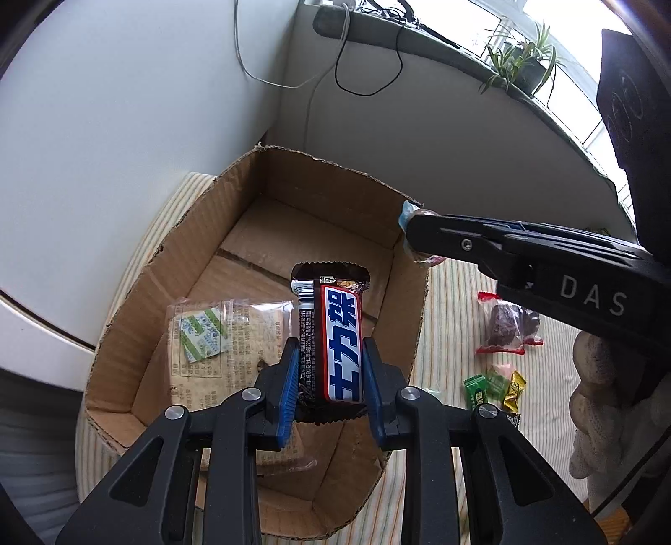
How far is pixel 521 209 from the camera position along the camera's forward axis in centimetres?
62.6

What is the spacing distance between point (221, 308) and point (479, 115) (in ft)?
2.089

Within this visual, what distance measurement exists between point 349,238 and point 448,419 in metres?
0.200

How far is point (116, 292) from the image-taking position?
17.9cm

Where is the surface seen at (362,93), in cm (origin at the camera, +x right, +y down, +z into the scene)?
(7.2, -41.0, 45.9)

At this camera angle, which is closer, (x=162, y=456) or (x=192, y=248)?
(x=162, y=456)

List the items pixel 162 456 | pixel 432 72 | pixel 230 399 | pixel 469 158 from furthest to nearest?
pixel 469 158, pixel 432 72, pixel 230 399, pixel 162 456

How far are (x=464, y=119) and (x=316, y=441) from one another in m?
0.652

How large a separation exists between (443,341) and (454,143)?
528 mm

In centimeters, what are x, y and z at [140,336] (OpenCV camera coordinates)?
(-12.8, 3.8, 13.7)

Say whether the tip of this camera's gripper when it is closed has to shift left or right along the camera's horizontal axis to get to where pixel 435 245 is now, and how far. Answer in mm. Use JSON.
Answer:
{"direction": "right", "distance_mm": 46}

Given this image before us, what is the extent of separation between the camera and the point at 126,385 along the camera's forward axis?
4.95 inches

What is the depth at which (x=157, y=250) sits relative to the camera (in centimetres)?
13.9

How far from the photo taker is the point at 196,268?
7.43 inches

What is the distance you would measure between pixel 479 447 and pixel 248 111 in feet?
1.647

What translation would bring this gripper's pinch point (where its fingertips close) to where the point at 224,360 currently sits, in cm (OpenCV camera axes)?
(-6.3, 1.3, 0.8)

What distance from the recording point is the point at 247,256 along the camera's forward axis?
213 millimetres

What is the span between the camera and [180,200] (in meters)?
0.239

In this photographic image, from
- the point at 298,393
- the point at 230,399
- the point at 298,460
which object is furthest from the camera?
the point at 298,460

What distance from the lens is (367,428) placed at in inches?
5.64

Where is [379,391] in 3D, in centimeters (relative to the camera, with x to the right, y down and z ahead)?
(1.7, 3.8, 8.1)

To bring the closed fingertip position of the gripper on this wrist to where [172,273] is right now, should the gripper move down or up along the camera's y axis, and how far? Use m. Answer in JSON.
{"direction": "up", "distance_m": 0.039}

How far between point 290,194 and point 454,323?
0.684 feet

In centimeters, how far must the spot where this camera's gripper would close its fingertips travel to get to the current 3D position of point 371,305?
9.6

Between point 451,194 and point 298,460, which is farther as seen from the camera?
point 451,194

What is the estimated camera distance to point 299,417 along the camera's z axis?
0.346 feet
